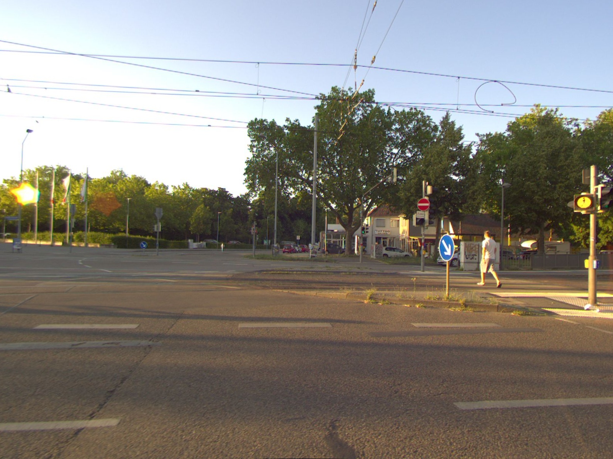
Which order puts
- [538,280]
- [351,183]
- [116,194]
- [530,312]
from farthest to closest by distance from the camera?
[116,194]
[351,183]
[538,280]
[530,312]

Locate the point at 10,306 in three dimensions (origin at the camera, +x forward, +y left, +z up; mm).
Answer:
(6633, 5223, -1304)

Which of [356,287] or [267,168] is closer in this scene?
[356,287]

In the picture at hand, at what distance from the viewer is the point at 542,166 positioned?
34.1 metres

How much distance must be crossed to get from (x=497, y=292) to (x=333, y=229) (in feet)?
182

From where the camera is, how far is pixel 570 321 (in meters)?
6.96

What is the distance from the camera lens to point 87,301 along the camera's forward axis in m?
7.27

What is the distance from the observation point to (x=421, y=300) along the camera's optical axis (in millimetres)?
8377

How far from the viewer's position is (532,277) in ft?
47.8

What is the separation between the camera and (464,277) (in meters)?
14.1

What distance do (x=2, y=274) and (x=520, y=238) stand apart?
201ft

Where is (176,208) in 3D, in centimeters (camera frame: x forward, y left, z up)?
(7926, 2725, 421)

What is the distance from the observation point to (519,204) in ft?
108

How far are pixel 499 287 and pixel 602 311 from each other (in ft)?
9.54

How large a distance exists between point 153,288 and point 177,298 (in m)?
1.42

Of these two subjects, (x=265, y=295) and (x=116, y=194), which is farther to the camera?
(x=116, y=194)

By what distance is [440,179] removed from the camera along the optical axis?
29859 mm

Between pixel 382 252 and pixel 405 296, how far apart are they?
2998 cm

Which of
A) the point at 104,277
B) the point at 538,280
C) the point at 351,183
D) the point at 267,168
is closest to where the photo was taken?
the point at 104,277

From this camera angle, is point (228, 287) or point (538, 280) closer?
point (228, 287)

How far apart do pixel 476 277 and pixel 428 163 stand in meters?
20.0

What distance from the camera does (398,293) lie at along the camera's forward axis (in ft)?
28.9

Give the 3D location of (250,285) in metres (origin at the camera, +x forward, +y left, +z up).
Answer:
(9.93, 1.48, -1.43)
